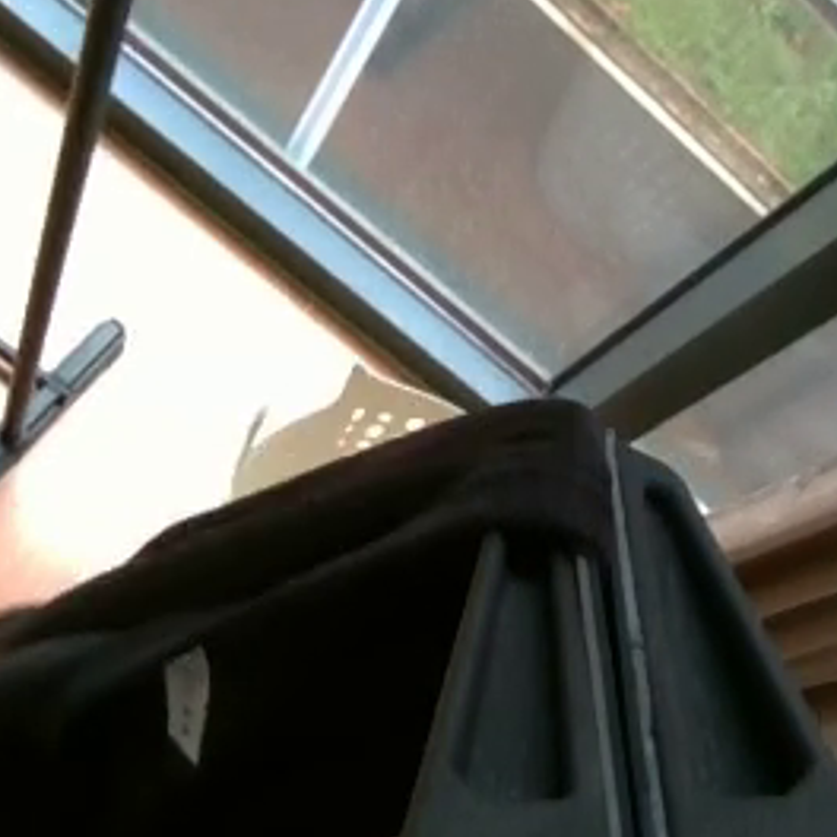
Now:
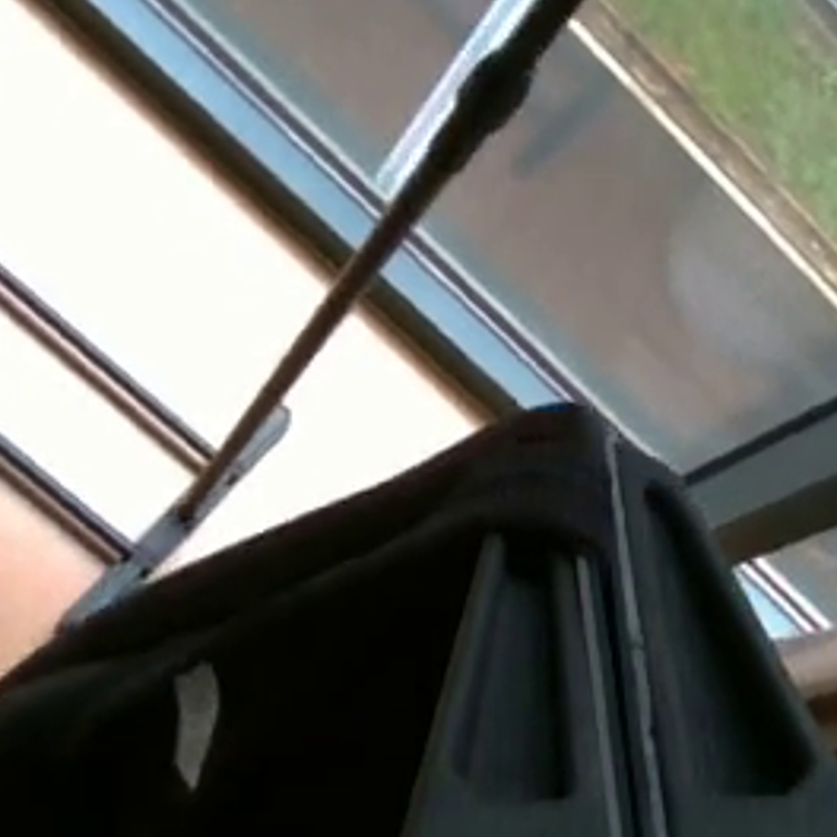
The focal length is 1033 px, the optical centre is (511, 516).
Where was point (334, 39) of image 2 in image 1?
out of view
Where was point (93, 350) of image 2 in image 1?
out of view
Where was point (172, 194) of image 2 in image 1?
out of view
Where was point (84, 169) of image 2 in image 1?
out of view
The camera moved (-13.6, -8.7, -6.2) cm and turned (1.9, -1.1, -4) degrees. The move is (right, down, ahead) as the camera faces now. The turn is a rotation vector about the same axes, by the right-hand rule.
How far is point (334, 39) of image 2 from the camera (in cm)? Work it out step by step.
Match in image 1: out of view, so can't triangulate
Depth ≈ 128.7 cm
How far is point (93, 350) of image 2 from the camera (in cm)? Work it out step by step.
Match in image 1: out of view, so can't triangulate
Depth ≈ 121.6 cm
